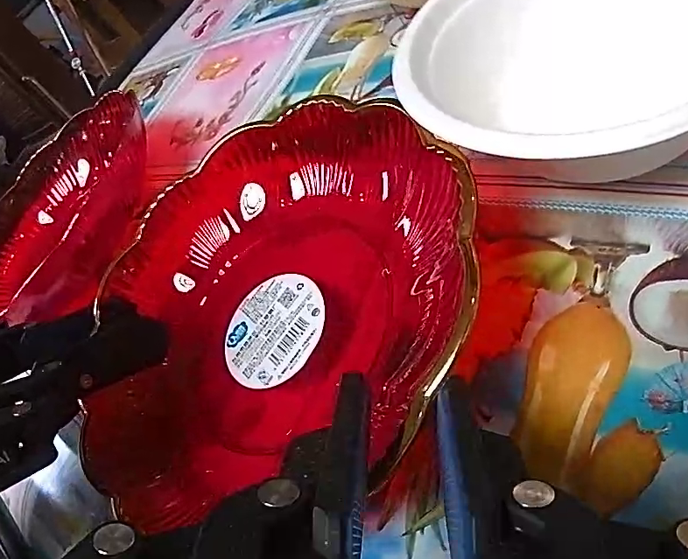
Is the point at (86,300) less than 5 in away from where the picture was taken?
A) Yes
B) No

B

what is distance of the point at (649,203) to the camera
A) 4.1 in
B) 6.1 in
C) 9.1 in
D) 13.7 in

B

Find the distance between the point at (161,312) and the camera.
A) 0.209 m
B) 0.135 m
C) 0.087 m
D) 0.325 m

A

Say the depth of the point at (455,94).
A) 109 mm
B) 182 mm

B

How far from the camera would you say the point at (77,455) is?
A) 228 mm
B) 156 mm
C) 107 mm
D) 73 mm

A

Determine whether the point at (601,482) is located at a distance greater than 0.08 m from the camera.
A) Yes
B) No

A

